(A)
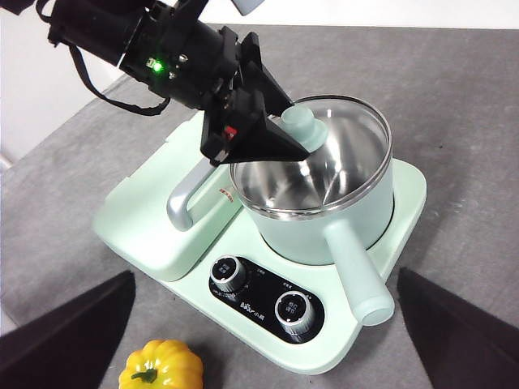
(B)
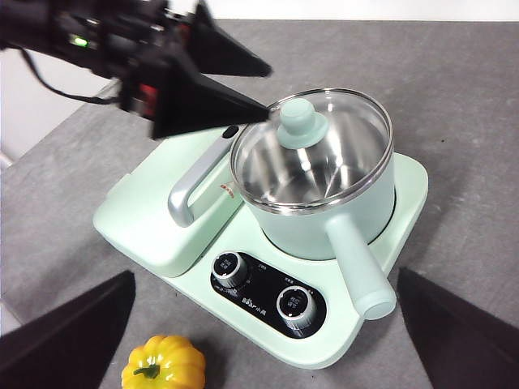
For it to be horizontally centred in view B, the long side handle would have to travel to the left.
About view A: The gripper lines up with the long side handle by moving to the right.
